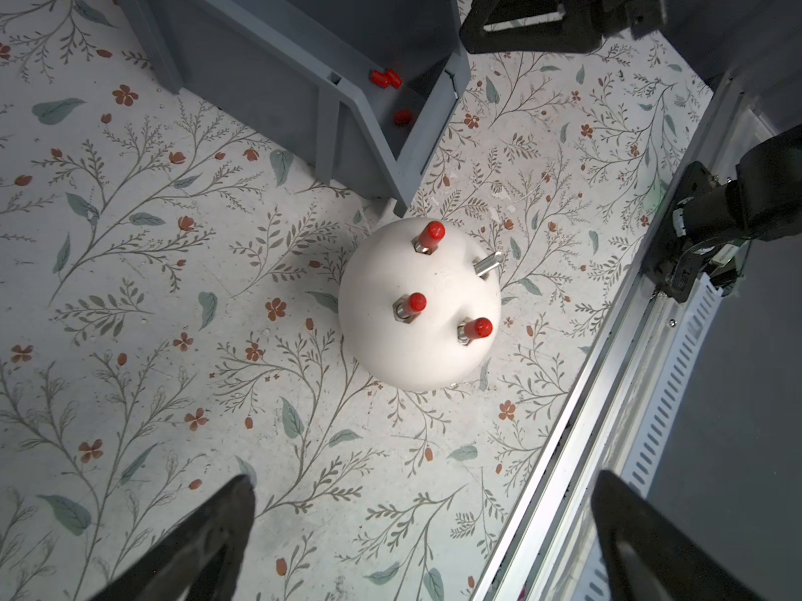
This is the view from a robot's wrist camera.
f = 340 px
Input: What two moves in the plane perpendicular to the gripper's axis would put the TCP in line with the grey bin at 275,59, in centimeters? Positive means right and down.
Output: -8.7, -11.8
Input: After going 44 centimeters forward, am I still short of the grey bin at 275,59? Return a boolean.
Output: false
